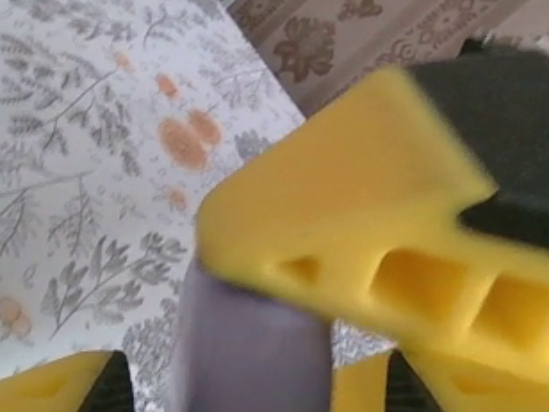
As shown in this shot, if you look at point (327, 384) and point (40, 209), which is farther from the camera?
point (40, 209)

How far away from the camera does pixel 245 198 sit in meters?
0.096

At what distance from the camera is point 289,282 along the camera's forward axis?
0.298 ft

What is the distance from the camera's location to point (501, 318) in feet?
0.298

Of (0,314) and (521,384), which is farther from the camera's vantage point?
(0,314)

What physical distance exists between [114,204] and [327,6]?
0.402 m

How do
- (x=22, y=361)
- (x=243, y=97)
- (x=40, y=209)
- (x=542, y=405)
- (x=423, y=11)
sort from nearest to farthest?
1. (x=542, y=405)
2. (x=22, y=361)
3. (x=40, y=209)
4. (x=243, y=97)
5. (x=423, y=11)

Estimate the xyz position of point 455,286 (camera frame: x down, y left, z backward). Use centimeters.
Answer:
(1.0, -2.2, -8.7)

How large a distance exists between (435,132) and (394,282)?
20 millimetres

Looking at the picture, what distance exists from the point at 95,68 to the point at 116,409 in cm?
35.7

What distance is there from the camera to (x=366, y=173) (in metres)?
0.088

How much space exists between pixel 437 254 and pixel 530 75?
0.133 feet

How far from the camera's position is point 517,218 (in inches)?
3.11

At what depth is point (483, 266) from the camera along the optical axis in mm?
83

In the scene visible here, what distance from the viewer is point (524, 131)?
9.1 cm

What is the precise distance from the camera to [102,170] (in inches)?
14.26

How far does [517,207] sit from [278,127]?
1.639 feet

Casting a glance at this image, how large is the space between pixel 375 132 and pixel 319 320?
0.026 meters

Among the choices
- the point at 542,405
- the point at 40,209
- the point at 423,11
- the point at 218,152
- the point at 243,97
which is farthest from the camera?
the point at 423,11

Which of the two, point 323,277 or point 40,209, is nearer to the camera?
point 323,277

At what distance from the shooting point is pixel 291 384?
0.300ft

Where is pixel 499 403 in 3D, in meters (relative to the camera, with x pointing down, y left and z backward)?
(0.021, -0.024, -0.076)

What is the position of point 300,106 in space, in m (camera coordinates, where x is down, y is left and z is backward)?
(-0.103, -0.026, -0.708)
